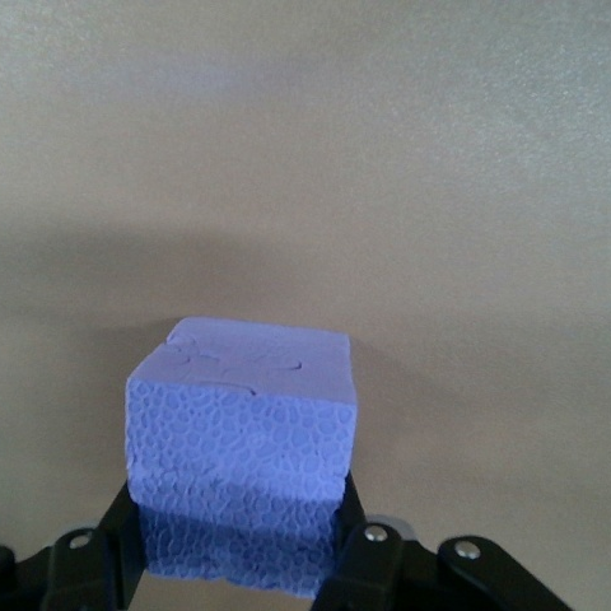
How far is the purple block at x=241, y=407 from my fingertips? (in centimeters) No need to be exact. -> Approx. 5 cm
